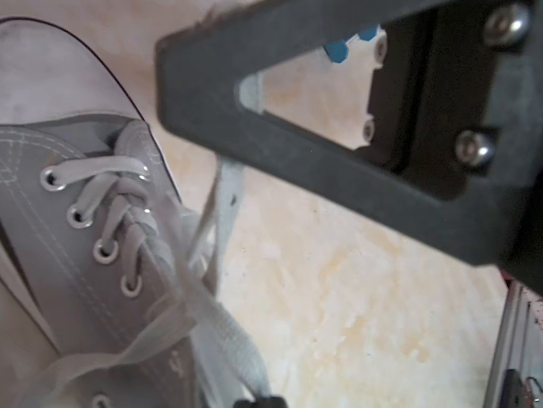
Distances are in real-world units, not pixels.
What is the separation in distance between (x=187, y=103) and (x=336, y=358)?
0.244 meters

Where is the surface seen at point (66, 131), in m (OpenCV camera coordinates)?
(-0.084, -0.028, 0.143)

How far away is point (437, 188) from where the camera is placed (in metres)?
0.082

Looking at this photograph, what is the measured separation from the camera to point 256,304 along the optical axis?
0.230 metres

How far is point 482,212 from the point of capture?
77mm

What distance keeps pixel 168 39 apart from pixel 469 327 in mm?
493

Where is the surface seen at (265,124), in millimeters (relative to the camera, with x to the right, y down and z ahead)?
(-1, -14, 70)

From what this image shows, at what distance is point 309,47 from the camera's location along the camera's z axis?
0.067 meters

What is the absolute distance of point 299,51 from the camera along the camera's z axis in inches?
2.63

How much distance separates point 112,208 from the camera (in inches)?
5.40

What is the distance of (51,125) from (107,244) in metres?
0.052

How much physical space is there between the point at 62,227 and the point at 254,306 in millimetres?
130

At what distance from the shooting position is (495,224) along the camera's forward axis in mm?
78

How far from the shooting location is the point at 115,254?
0.133 m

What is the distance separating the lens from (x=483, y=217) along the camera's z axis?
7.8cm

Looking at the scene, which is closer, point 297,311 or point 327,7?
point 327,7

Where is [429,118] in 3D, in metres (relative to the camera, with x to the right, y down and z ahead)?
(0.036, -0.018, 0.085)

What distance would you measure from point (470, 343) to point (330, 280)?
258mm

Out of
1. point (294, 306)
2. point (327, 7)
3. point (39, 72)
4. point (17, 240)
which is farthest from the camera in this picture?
point (294, 306)

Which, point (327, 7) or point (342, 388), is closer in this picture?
point (327, 7)

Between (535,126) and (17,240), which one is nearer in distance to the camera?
(535,126)

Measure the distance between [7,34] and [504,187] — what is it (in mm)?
195

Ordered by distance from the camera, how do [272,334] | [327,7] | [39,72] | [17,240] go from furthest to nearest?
[272,334] > [39,72] > [17,240] > [327,7]
